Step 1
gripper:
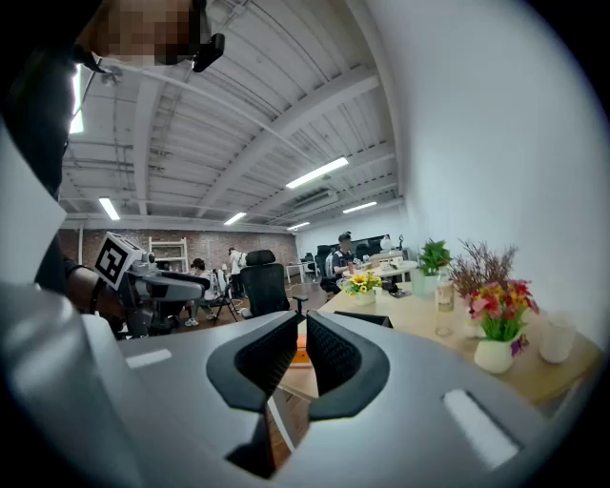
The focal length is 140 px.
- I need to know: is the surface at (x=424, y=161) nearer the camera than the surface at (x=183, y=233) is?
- Yep.
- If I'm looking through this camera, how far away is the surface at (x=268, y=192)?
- 3.96 m.
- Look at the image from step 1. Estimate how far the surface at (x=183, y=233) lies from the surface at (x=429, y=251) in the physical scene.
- 5.55 m.
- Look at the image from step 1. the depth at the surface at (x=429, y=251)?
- 0.65 m.
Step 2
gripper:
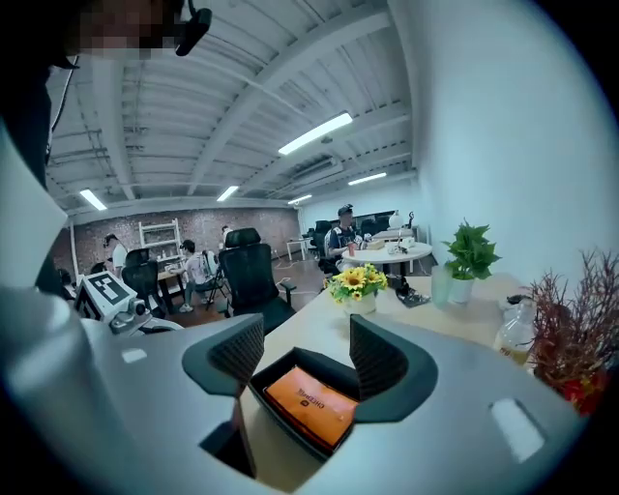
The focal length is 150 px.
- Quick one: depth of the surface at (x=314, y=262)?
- 4.82 m.
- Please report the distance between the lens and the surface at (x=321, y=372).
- 0.22 m.
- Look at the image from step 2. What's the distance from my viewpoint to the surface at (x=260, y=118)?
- 1.91 m.
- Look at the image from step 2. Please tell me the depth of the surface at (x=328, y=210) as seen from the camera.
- 5.71 m.
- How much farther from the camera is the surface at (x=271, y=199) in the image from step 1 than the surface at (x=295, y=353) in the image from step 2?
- 3.99 m.
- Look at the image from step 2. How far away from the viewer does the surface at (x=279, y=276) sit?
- 3.87 m.
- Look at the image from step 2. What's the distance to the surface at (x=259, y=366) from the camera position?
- 0.32 m.
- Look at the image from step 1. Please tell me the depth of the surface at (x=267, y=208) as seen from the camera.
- 4.37 m.
